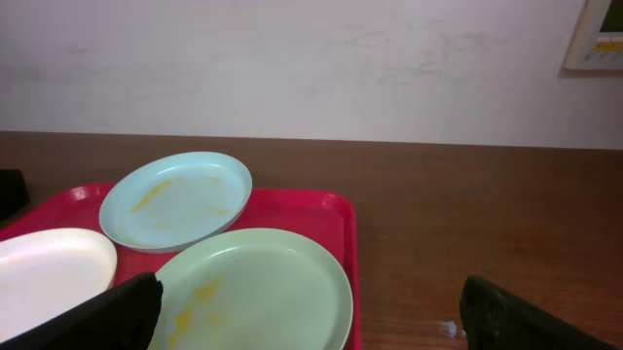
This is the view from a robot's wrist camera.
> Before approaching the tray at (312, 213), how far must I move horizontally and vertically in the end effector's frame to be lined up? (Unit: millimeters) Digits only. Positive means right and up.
4, -148
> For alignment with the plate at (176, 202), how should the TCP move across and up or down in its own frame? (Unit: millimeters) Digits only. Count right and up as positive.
-180, -140
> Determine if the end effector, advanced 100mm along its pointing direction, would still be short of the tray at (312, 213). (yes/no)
yes
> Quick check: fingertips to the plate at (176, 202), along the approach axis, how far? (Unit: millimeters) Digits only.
296
